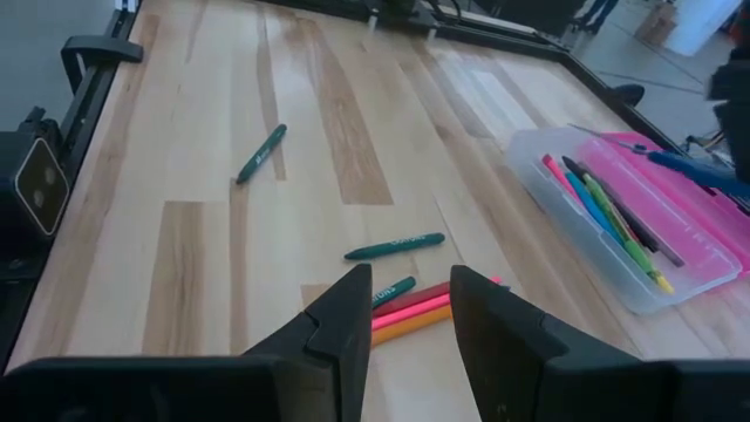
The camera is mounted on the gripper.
The lateral and vertical move bringing the gripper in line with the green crayon at pixel (277, 135) is 100 millimetres to the left and 2 millimetres up.
The lateral correction needed for the green pen at pixel (430, 239) is to the right.
In this image, the depth of the scissors at pixel (715, 177) is roughly 286 millimetres.
The lateral offset of the scissors at pixel (715, 177) from the gripper fingertips is 246 millimetres to the right.
